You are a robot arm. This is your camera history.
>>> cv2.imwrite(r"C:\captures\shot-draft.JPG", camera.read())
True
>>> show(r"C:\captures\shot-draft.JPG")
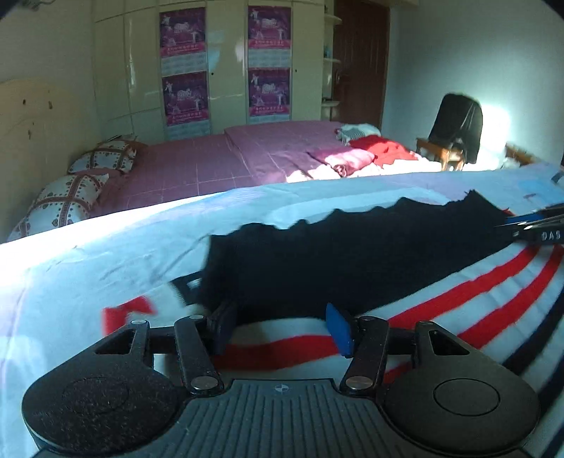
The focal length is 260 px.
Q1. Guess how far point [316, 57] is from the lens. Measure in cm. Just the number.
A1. 208.1

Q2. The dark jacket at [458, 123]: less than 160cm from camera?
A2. No.

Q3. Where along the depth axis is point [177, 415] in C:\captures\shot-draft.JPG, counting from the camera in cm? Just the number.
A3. 4.9

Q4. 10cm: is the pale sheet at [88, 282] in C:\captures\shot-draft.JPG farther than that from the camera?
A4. Yes.

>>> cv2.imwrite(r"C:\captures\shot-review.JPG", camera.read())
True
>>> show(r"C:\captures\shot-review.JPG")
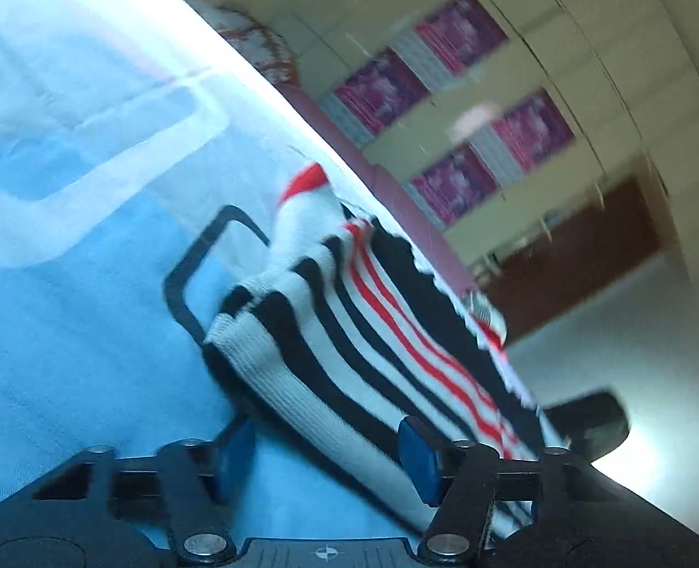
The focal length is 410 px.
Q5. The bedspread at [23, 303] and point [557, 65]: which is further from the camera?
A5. point [557, 65]

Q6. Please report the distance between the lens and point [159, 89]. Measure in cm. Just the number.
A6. 24.3

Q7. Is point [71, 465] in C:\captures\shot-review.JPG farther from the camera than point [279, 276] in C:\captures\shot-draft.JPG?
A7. No.

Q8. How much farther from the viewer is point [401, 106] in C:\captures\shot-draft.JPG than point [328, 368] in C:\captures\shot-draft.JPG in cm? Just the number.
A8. 279.4

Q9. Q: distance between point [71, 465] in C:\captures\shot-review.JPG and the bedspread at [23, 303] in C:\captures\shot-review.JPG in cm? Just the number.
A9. 6.4

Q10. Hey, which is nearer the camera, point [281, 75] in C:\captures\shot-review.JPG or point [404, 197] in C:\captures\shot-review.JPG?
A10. point [281, 75] in C:\captures\shot-review.JPG

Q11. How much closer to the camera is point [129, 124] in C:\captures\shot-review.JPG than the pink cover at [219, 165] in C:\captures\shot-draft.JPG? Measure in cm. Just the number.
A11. 100.8

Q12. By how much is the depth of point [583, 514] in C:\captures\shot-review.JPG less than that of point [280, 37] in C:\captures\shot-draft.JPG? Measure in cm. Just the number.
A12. 178.1

